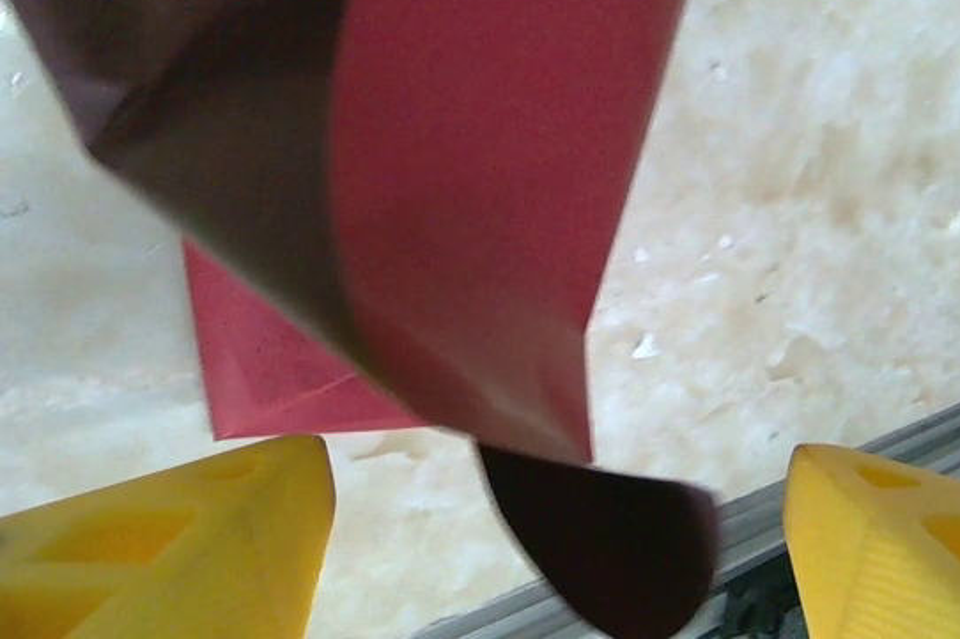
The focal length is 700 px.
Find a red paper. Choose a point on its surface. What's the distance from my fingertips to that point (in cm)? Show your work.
Where the fingertips would meet: pixel (561, 474), depth ≈ 9.4 cm
Red paper: pixel (273, 381), depth ≈ 20.7 cm
Forward = object depth - fingertip depth = 20.7 - 9.4 = 11.3 cm
Right of the fingertips ≈ -8.5 cm
Down from the fingertips ≈ 1.4 cm
Total distance = √(forward² + right² + down²) = √(11.3² + (-8.5)² + 1.4²) = 14.2 cm
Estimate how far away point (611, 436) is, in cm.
29.8
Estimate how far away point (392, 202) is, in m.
0.21
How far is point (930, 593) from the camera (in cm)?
6.1
